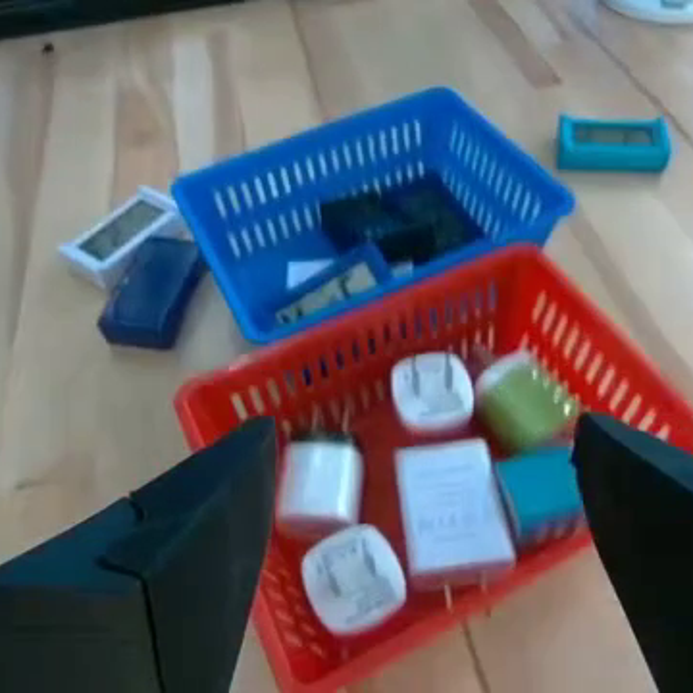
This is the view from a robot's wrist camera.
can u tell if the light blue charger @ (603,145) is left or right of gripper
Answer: Right, that's it.
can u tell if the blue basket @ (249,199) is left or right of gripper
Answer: Left, that's it.
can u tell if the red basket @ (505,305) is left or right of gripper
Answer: Right, that's it.
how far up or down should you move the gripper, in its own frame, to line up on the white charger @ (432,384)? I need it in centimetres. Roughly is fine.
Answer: For the arm to point straight at the white charger @ (432,384), its up/down shift in the tool frame is 4 cm down.
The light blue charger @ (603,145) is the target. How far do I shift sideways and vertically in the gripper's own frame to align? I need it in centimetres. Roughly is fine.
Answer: It's 12 cm to the right and 4 cm up in the gripper's frame.
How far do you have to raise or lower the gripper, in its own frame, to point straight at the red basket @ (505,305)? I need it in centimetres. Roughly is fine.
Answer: The up/down offset of the red basket @ (505,305) from the tool axis, in the tool frame, is 2 cm down.
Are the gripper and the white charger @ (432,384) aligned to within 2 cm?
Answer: no
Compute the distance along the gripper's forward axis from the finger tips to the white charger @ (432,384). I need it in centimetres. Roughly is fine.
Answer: About 12 cm, forward only.
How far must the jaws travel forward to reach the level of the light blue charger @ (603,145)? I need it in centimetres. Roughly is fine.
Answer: 29 cm more.
